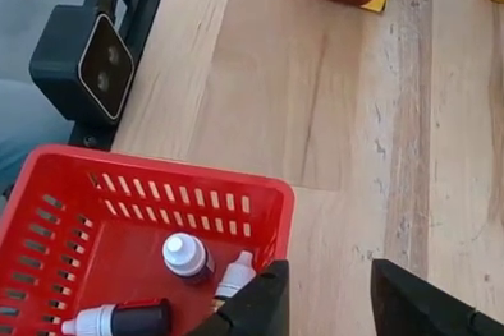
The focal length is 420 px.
### The small white-capped bottle at (188, 259), left or right of the fingertips, and how much in metres? Roughly is fine.
Left by 0.05 meters.

### So is the red basket at (100, 203) left of the fingers, or right of them?
Left.

### How far must you still advance to be level with the small white-capped bottle at (188, 259) in metres? Roughly is fine.
Roughly 0.06 meters.

